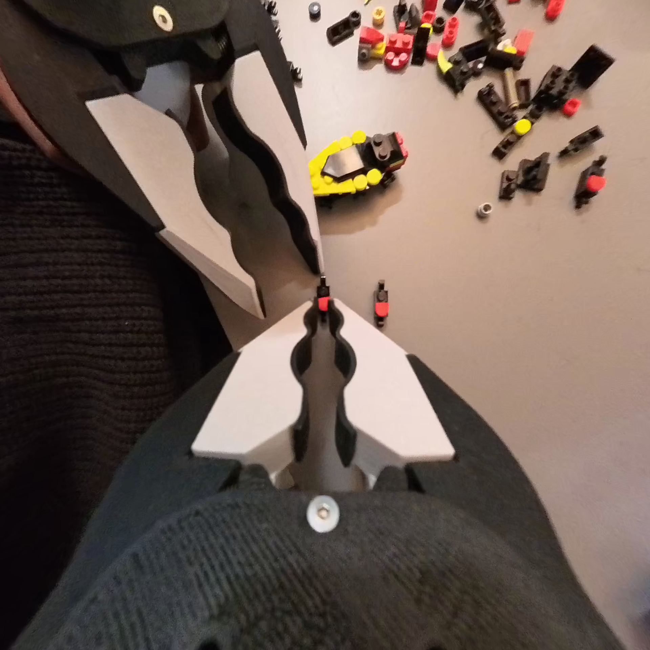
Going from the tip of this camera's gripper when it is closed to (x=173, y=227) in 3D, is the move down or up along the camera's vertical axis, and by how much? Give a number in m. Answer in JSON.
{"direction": "up", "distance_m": 0.023}

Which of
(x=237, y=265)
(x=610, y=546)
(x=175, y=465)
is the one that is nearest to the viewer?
(x=175, y=465)

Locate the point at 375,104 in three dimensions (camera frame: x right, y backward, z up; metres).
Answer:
(0.033, -0.174, 0.141)

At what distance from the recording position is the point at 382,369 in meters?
0.088

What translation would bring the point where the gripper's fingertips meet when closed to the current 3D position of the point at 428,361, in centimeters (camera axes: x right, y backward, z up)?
(6.3, -1.4, -3.6)

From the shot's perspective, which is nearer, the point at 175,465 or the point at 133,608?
the point at 133,608

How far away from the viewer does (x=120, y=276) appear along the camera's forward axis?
130mm

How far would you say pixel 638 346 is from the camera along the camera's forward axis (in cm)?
15.8

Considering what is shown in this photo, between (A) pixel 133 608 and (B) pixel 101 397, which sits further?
(B) pixel 101 397

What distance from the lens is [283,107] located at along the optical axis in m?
0.125

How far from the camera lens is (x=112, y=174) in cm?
9.1

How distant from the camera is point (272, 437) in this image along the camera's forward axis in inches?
2.64

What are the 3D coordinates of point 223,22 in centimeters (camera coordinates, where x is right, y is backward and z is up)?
(-3.9, -10.5, 11.6)

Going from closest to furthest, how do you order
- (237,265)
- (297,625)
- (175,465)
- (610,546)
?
(297,625) → (175,465) → (237,265) → (610,546)

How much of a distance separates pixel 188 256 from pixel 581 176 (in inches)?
8.78

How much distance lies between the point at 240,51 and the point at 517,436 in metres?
0.236

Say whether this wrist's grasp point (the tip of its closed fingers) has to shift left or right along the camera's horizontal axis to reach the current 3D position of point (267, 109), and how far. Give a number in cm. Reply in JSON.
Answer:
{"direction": "left", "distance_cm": 2.6}

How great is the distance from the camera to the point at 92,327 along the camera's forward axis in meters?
0.128

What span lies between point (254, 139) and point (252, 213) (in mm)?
60

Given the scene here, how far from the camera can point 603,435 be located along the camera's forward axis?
15.8 cm

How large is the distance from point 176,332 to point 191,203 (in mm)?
87

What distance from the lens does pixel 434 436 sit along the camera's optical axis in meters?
0.068

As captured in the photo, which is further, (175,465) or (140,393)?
(140,393)

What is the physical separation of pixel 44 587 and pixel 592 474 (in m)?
0.294

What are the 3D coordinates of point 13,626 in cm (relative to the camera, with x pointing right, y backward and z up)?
(-14.2, -12.4, -13.7)

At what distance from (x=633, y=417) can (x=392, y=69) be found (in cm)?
25.5

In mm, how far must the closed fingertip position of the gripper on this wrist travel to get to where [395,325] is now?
49
